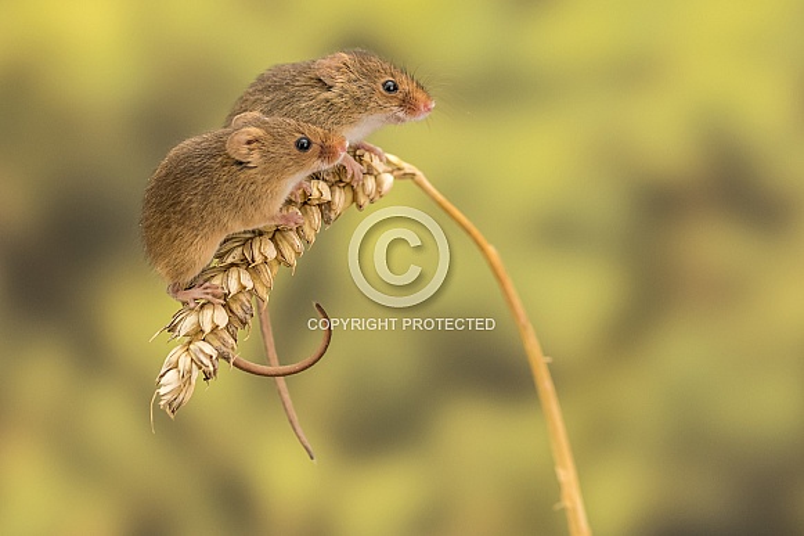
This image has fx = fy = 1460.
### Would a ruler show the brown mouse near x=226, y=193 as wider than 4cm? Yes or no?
no

